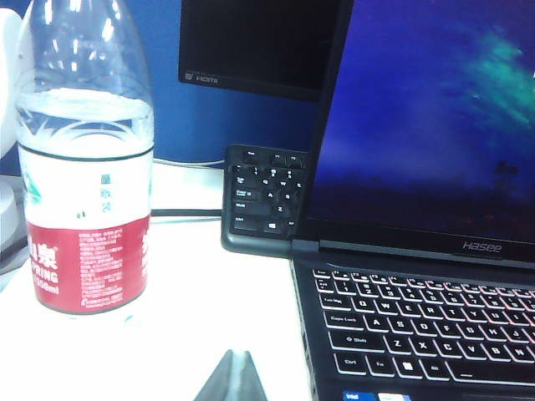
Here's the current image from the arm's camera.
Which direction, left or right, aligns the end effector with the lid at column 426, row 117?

Right.

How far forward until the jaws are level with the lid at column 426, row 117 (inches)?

8.8 in.

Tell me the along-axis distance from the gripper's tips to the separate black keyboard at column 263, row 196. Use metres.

0.292 m.

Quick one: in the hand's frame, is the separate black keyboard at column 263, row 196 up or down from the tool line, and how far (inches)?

Down by 4.4 in.

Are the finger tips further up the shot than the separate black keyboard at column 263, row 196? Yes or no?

No.

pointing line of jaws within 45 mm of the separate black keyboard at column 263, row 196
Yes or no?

No.

